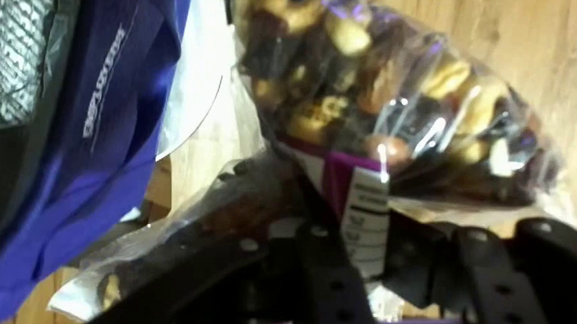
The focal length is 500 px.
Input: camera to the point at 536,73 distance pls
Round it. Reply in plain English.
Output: About 1.51 metres.
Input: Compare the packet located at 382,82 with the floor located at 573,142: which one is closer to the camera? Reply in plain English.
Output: The packet is the nearer one.
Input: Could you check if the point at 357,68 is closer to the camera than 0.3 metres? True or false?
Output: true
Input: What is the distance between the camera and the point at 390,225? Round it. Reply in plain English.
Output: Depth: 0.14 metres.
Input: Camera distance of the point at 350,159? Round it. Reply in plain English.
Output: Somewhere near 0.13 metres.
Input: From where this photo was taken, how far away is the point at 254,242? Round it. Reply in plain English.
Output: The depth is 0.12 metres.
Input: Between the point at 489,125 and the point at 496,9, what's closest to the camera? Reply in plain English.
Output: It's the point at 489,125.
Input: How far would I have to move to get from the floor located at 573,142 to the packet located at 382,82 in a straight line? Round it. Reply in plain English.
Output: It's about 1.70 metres.
